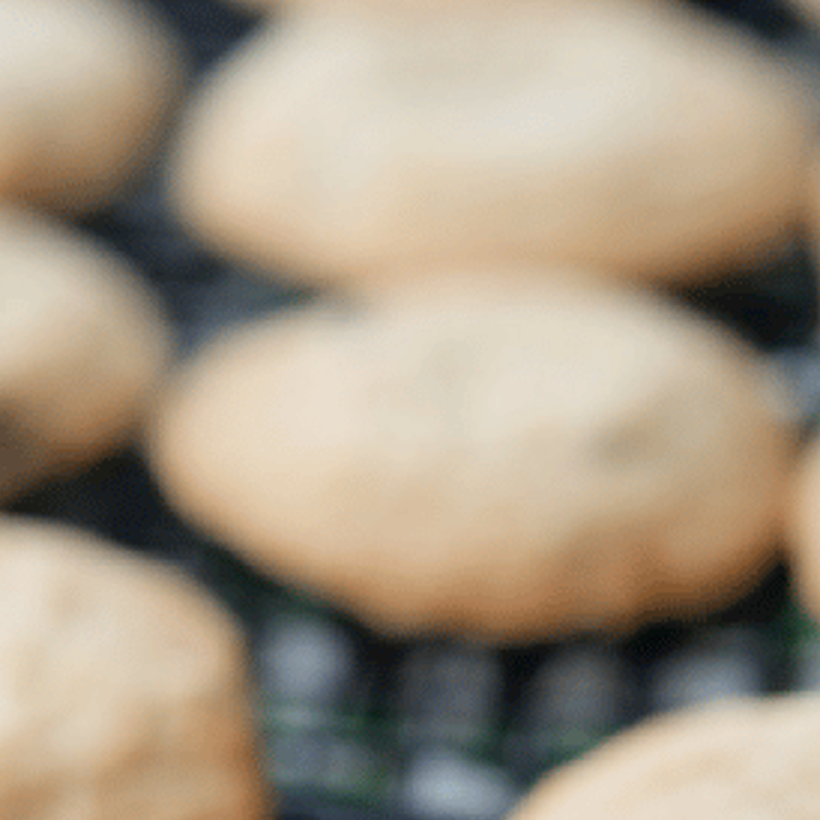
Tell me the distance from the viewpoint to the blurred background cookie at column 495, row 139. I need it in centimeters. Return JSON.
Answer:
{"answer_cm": 40.2}
